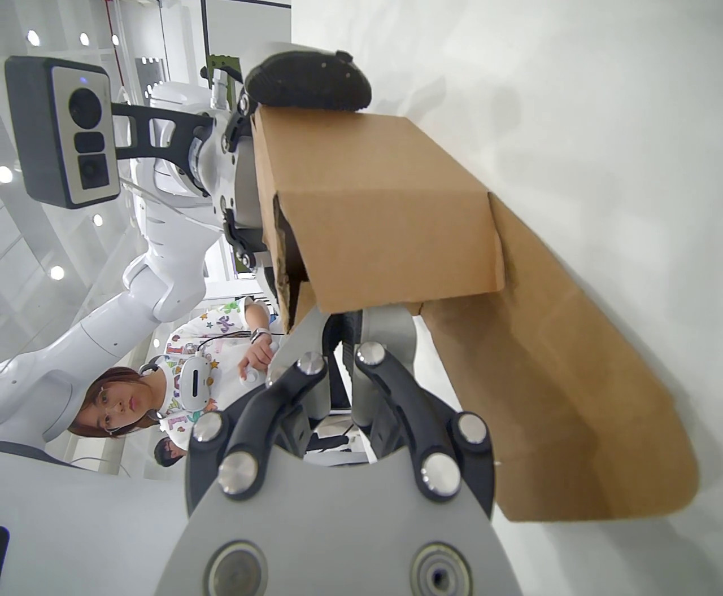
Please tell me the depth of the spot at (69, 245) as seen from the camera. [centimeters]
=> That's 392.0 cm.
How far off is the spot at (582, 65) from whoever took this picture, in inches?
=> Maybe 2.5 in.
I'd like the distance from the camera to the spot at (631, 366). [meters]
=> Roughly 0.062 m.
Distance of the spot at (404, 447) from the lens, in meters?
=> Maybe 0.064 m.
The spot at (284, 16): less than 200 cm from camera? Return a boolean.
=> True
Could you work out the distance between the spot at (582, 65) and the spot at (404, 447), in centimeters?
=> Approximately 10.9 cm.
